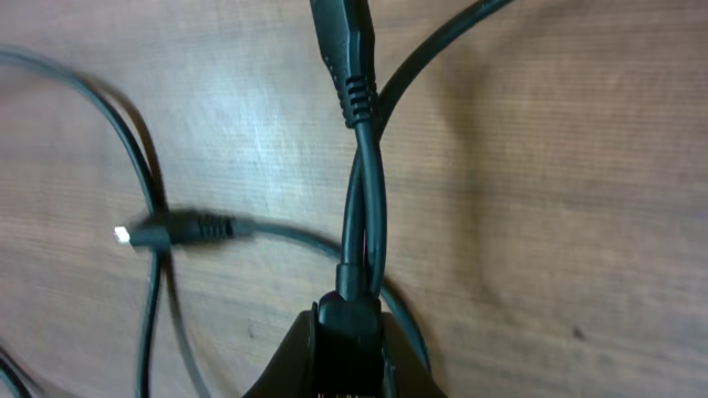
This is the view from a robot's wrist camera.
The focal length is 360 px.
Question: How far away does point column 527, row 244 sit from the point where this was shot? Tell me briefly.
Answer: Roughly 4.6 inches.

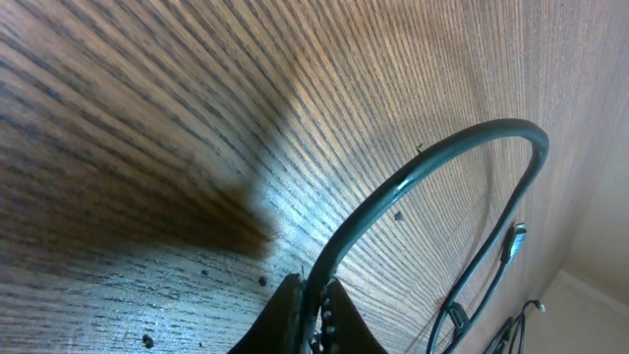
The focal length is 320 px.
Question: How far away does point column 456, row 124 sit from the point where this was shot? Tell me briefly.
Answer: Roughly 5.5 inches.

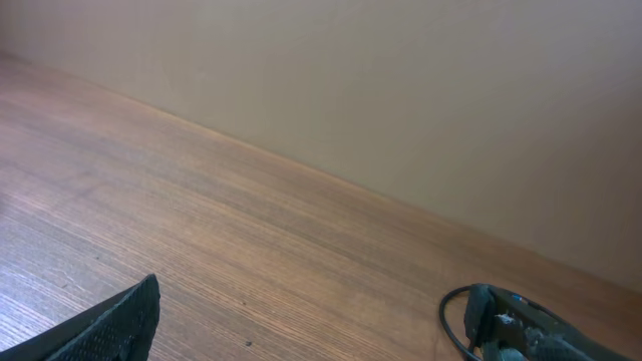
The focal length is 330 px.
Question: How far away does point column 296, row 172 sit from the point where this was shot? Tell me briefly.
Answer: Roughly 23.8 inches.

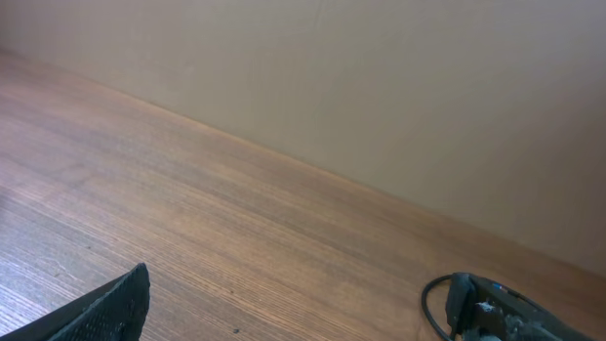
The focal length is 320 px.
Question: How far away does point column 393, row 281 sit from the point where this was shot? Tell me briefly.
Answer: Roughly 15.6 inches.

